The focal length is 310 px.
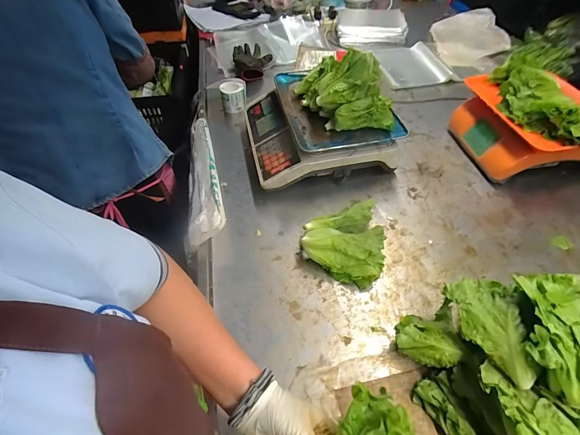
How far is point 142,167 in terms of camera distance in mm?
666

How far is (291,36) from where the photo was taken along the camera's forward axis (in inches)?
47.16

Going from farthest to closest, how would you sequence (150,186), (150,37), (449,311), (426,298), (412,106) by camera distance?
(150,37), (412,106), (150,186), (426,298), (449,311)

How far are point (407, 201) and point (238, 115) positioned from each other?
20.66 inches

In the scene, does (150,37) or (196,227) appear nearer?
(196,227)

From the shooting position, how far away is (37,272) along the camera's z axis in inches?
7.29

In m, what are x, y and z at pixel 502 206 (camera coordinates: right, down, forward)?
(0.457, -0.024, 0.664)

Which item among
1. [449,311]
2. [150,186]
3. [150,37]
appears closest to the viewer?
[449,311]

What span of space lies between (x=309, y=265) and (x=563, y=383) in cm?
36.9

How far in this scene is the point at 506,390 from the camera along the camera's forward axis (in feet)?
1.152

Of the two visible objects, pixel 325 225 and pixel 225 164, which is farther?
pixel 225 164

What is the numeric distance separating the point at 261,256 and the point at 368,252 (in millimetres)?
202

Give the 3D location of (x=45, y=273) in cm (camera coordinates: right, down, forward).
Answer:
(-14.9, 3.4, 18.8)

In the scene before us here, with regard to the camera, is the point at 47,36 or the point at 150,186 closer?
the point at 47,36

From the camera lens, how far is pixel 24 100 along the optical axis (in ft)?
1.822

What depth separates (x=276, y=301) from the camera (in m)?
0.539

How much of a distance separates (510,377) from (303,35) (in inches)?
46.53

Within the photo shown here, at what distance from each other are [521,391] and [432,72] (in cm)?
113.3

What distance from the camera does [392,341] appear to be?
490 millimetres

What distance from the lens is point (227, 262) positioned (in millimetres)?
589

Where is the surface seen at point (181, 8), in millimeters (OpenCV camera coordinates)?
(-426, -822, 1215)

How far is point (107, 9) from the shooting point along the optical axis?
0.669m

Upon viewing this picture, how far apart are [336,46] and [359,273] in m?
0.973
